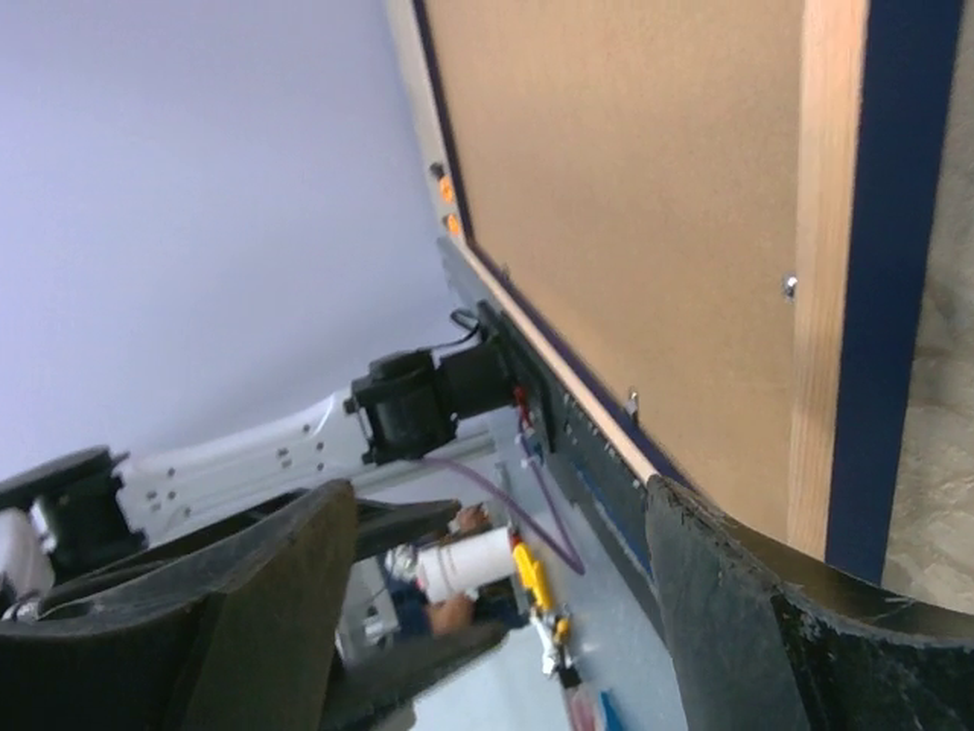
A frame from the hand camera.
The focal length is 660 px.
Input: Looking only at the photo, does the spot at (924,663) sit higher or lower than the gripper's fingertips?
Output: lower
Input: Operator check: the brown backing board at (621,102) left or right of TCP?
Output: right
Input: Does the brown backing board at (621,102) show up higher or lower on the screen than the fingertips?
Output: higher
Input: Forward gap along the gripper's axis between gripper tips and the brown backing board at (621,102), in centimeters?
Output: 15.4
